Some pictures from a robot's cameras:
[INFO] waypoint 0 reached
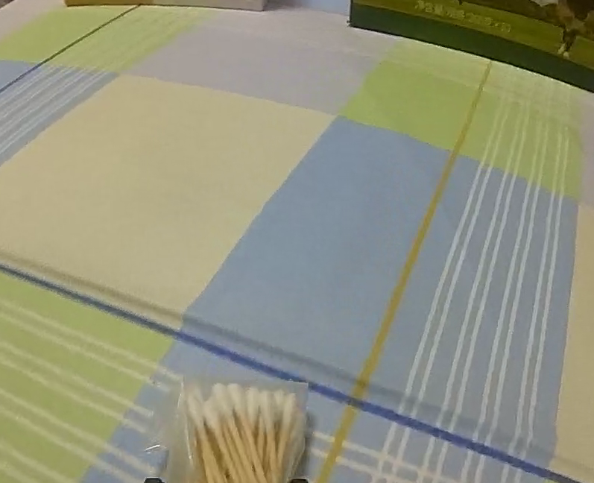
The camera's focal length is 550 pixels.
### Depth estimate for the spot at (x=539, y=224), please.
10.5 inches

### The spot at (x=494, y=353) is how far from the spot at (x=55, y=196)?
8.3 inches

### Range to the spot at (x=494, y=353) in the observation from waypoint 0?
8.1 inches

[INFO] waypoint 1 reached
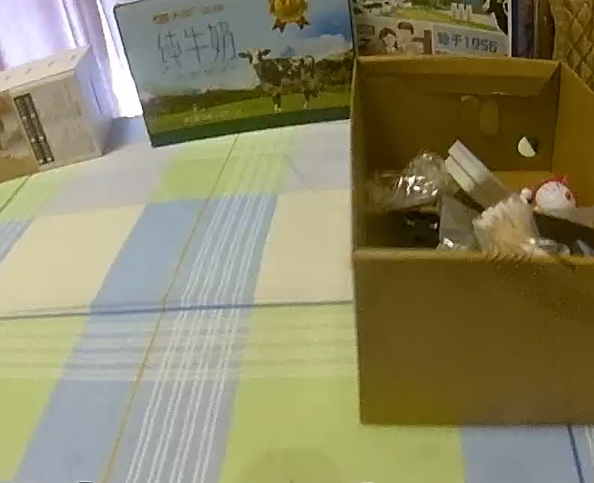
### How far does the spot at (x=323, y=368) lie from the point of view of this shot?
15.0 inches

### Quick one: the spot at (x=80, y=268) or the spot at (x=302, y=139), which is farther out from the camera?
The spot at (x=302, y=139)

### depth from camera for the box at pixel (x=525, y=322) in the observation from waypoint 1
10.7 inches

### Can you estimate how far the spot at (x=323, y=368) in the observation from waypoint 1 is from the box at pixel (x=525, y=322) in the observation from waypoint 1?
6.2 inches

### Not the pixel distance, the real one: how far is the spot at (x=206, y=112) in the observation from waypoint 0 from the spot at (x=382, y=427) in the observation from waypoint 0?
8.2 inches

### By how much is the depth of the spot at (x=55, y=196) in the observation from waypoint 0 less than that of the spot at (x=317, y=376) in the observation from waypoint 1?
4.6 inches

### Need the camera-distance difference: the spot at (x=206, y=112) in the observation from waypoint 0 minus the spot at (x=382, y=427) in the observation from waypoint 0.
5.3 inches

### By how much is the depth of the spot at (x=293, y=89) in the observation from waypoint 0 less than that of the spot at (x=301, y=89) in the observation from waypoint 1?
13.9 inches

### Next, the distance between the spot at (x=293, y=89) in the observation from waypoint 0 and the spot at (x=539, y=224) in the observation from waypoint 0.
6.5 inches

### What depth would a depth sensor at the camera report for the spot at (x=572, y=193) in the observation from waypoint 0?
11.5 inches

